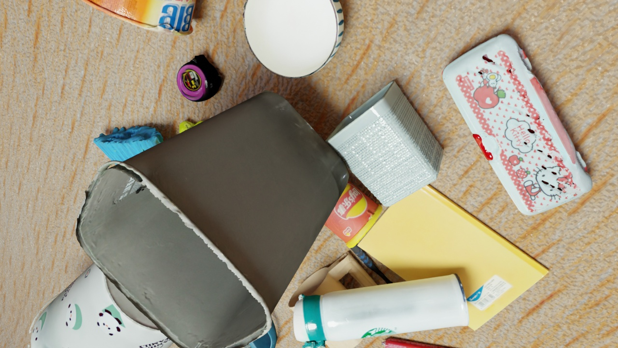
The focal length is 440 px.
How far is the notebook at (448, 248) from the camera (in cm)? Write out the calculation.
Endpoints: (385, 209), (512, 301)
True span ≈ 21.3 cm
Apparent span = √((512 − 385)² + (301 − 209)²) = 157 px
Depth = focal length × true span ÷ apparent span = 440 × 21.3 ÷ 157 = 59.7 cm
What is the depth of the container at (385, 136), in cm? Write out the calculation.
Endpoints: (358, 107), (420, 188)
True span ≈ 12.2 cm
Apparent span = √((420 − 358)² + (188 − 107)²) = 102 px
Depth = focal length × true span ÷ apparent span = 440 × 12.2 ÷ 102 = 52.6 cm
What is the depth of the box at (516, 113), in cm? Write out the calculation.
Endpoints: (473, 48), (560, 205)
True span ≈ 19.6 cm
Apparent span = √((560 − 473)² + (205 − 48)²) = 179 px
Depth = focal length × true span ÷ apparent span = 440 × 19.6 ÷ 179 = 48.2 cm
